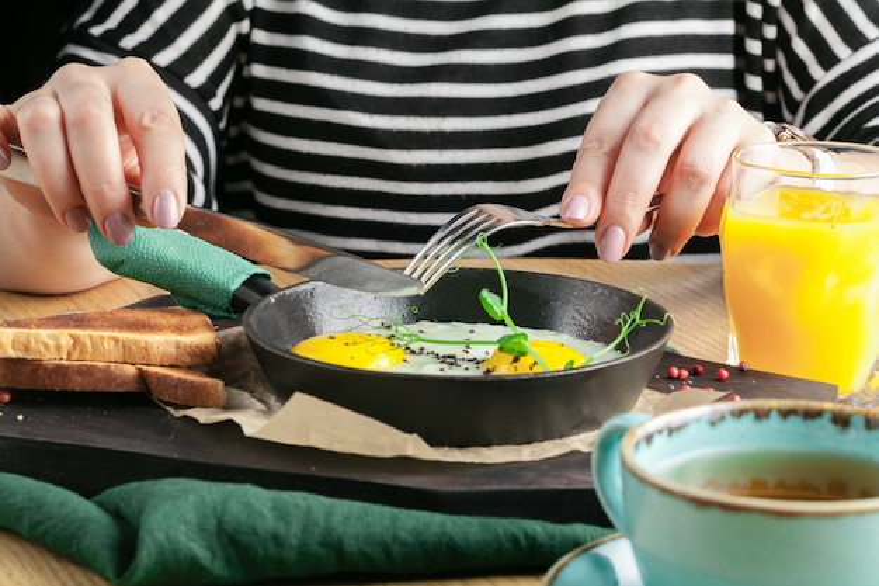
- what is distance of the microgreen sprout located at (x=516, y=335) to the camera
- Approximately 70.0 cm.
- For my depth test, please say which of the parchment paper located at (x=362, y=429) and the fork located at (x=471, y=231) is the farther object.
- The fork.
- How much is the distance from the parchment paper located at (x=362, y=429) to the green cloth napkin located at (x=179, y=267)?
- Approximately 19.3 cm.
